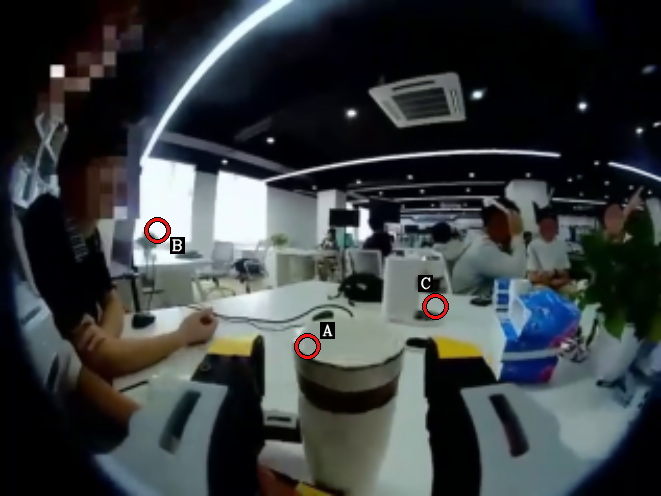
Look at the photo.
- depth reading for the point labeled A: 0.3 feet.
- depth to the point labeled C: 2.7 feet.
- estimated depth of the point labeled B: 10.7 feet.
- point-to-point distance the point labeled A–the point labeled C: 2.9 feet.
